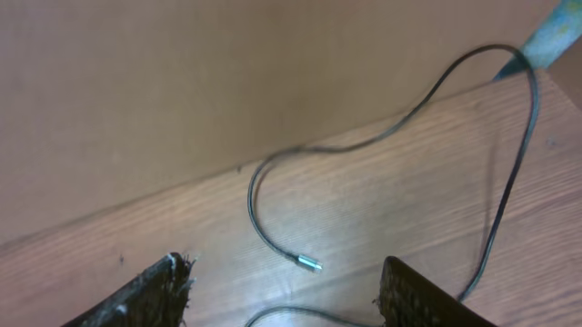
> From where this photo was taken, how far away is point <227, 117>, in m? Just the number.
0.289
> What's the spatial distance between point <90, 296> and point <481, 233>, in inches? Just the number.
18.3
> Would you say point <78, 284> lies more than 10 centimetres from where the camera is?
Yes
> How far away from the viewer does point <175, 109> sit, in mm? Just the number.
255
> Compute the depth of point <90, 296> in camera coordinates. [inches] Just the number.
14.0
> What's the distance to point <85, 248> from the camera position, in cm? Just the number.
37.9
